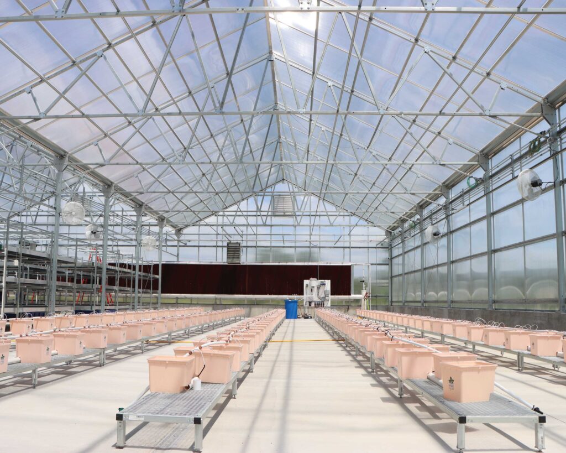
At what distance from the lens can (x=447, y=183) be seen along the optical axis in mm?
23625

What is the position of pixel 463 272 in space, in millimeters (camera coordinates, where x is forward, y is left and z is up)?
(21594, -8053, -2072)

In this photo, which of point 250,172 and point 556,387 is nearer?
point 556,387

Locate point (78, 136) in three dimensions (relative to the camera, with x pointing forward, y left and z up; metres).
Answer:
(18.53, 7.82, 3.45)

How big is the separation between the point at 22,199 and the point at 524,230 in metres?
25.7

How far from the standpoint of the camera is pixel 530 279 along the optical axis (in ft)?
50.2

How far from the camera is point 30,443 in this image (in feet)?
15.7

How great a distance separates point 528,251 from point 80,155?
17284 millimetres

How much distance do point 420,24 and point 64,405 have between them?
475 inches

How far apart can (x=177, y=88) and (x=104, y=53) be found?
383 cm

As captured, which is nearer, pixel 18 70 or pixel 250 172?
pixel 18 70

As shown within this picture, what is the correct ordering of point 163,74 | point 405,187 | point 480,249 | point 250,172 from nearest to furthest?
point 163,74, point 480,249, point 405,187, point 250,172

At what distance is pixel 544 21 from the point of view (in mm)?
11266

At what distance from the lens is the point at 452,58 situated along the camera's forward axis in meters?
13.4

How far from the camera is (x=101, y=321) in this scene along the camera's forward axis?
1544cm

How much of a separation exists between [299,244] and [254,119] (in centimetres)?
1613

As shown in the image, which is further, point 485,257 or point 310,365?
point 485,257

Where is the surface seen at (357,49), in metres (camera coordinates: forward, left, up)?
(12.69, -1.95, 4.64)

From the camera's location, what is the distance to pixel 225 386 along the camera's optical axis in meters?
6.11

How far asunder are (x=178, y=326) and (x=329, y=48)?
407 inches

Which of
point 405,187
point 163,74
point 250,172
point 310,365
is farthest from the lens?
point 250,172

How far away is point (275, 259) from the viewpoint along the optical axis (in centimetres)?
3747

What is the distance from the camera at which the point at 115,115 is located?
522 inches
